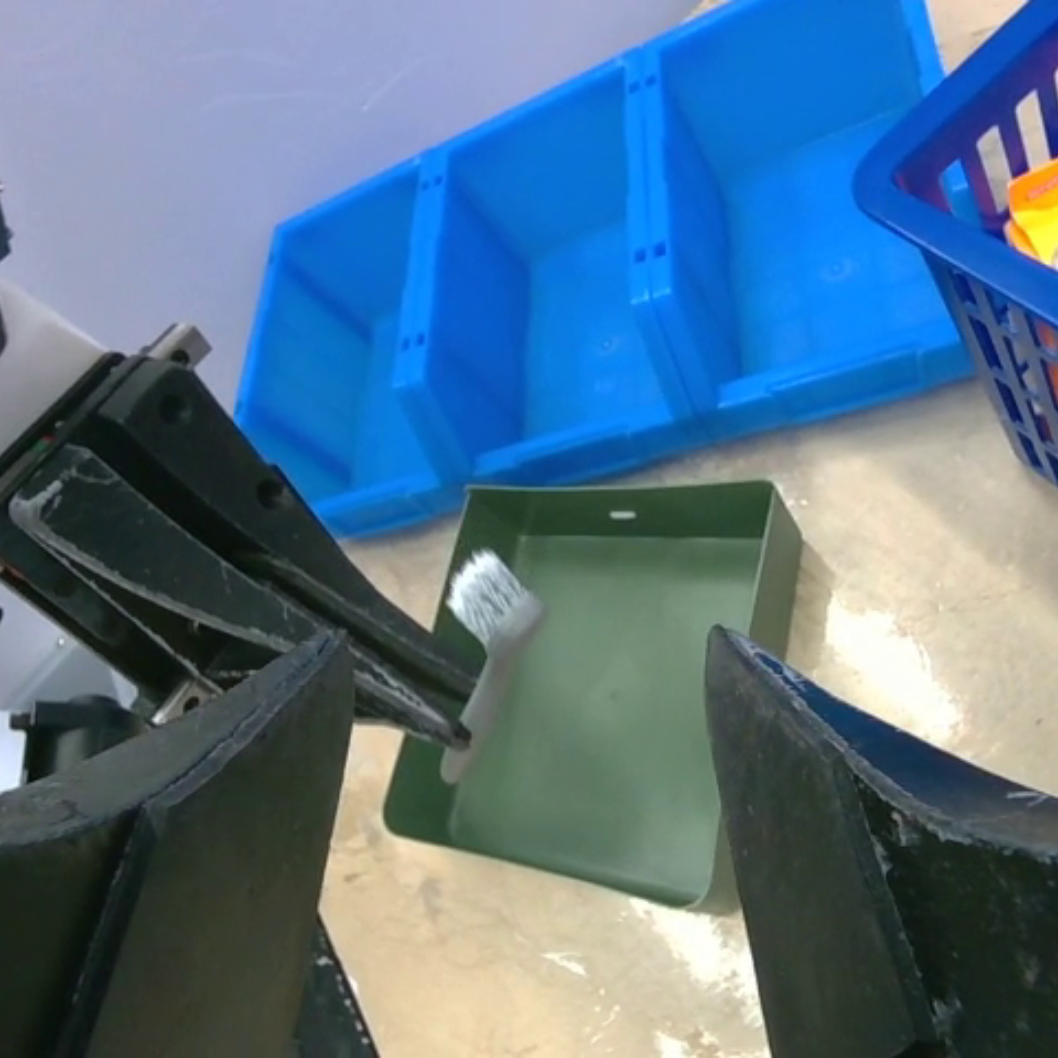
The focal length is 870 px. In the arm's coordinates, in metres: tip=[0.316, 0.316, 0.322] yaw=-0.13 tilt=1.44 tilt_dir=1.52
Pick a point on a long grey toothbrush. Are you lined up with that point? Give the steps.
Long grey toothbrush: pixel (488, 600)
Spot straight below the gripper: (875, 896)
Gap right in the picture ≈ -0.007 m
Gap up in the picture ≈ 0.010 m
Picture right, in the arm's axes = (cos(yaw), sin(yaw)) = (cos(-0.13), sin(-0.13)) = (0.992, -0.130)
Picture up, in the arm's axes = (-sin(yaw), cos(yaw)) = (0.130, 0.992)
Move = gap right · picture right + gap up · picture up = -0.007 · (0.992, -0.130) + 0.010 · (0.130, 0.992) = (-0.006, 0.011) m
Goal = tip + move = (0.316, 0.316) + (-0.006, 0.011) = (0.310, 0.327) m
Length of the move = √((-0.006)² + 0.011²) = 0.013 m
Lined up (within 0.02 m)? 0.013 < 0.02, so yes
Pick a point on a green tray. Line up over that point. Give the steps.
Green tray: pixel (591, 783)
Spot straight below the gripper: (875, 896)
Gap right in the picture ≈ -0.134 m
Gap up in the picture ≈ 0.066 m
Picture right, in the arm's axes = (cos(yaw), sin(yaw)) = (cos(-0.13), sin(-0.13)) = (0.992, -0.130)
Picture up, in the arm's axes = (-sin(yaw), cos(yaw)) = (0.130, 0.992)
Move = gap right · picture right + gap up · picture up = -0.134 · (0.992, -0.130) + 0.066 · (0.130, 0.992) = (-0.124, 0.083) m
Goal = tip + move = (0.316, 0.316) + (-0.124, 0.083) = (0.192, 0.399) m
Length of the move = √((-0.124)² + 0.083²) = 0.149 m
Already lined up (within 0.02 m)? 0.149 ≥ 0.02, so no
